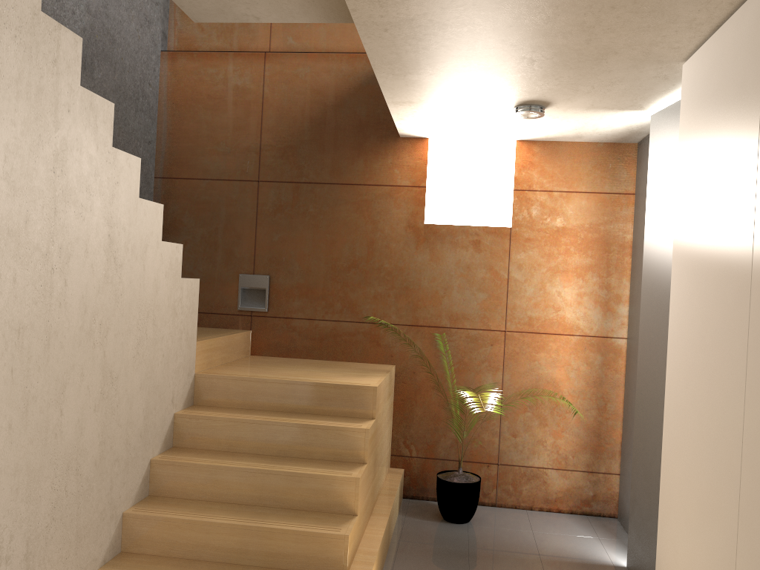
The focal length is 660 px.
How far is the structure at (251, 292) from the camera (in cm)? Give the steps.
Edge pixels: (253, 274), (253, 310)
True size ≈ 26.3 cm
Size in the image = 310 − 274 = 36 px
Distance from the camera = focal length × true size / size in the image = 660 × 26.3 / 36 = 482.2 cm
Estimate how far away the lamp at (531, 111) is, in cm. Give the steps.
Edge pixels: (515, 111), (544, 111)
True size ≈ 16.6 cm
Size in the image = 544 − 515 = 29 px
Distance from the camera = focal length × true size / size in the image = 660 × 16.6 / 29 = 377.8 cm
